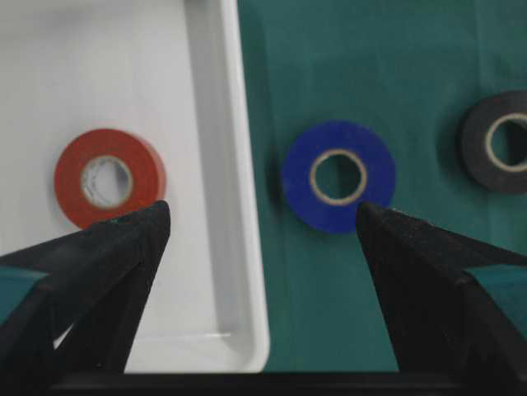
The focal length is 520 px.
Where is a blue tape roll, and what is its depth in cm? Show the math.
Location: (332, 138)
Edges: (293, 209), (381, 141)
Apparent size = sqrt((381 - 293)^2 + (209 - 141)^2) = 111 px
Physical size: about 7.4 cm
Distance from the camera = focal length * physical size / apparent size = 520 * 7.4 / 111 = 34.7 cm
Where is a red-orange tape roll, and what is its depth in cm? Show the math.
Location: (100, 146)
Edges: (55, 190), (158, 155)
Apparent size = sqrt((158 - 55)^2 + (190 - 155)^2) = 109 px
Physical size: about 7.6 cm
Distance from the camera = focal length * physical size / apparent size = 520 * 7.6 / 109 = 36.3 cm
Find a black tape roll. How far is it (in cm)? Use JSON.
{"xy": [507, 106], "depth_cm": 33.6}
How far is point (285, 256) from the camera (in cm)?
37.4
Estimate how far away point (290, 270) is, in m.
0.374
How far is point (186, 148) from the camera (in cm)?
37.8
